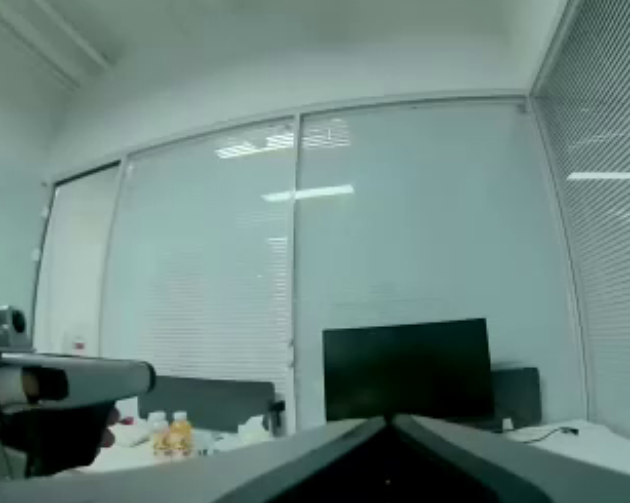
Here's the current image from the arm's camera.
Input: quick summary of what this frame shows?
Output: An office-like room with glass partitions, a black screen and some bottles on a white table, with part of a gripper device in the foreground.
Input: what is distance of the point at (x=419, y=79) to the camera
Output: 1.57 m
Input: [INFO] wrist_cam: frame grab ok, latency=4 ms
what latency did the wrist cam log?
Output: The wrist cam logged a latency of 4 ms.
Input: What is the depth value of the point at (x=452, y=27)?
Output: 1.42 m
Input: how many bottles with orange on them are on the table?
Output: two
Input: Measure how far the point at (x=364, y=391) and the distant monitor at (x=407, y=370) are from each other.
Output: 0.19 m
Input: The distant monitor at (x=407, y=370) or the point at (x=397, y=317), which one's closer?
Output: the distant monitor at (x=407, y=370)
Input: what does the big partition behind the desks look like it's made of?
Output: glass panels in a metal frame
